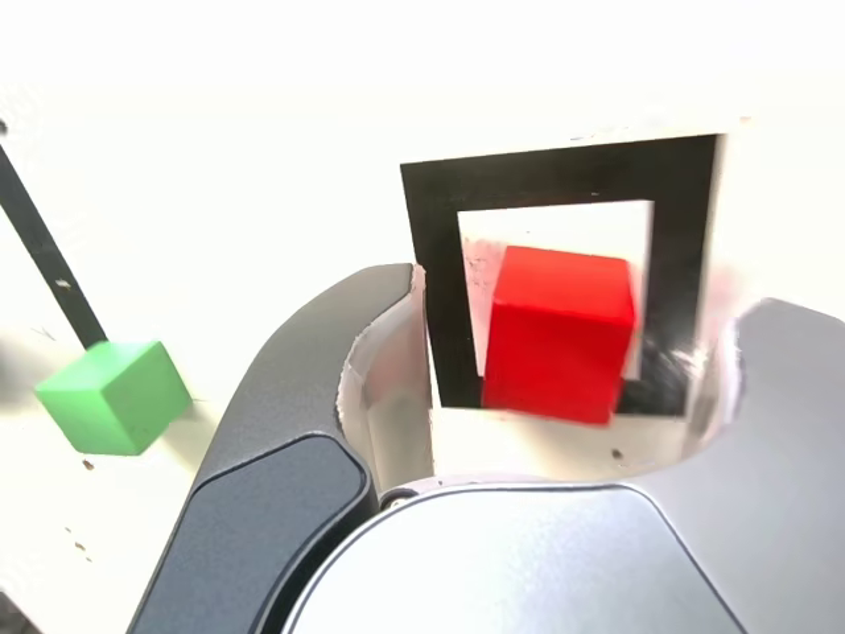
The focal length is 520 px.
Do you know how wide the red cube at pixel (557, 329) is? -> Around 3.9 centimetres
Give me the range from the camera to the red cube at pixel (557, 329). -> Around 14.7 centimetres
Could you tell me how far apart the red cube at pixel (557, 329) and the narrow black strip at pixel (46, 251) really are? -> Around 23.4 centimetres
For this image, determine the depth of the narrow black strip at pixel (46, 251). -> Around 23.8 centimetres
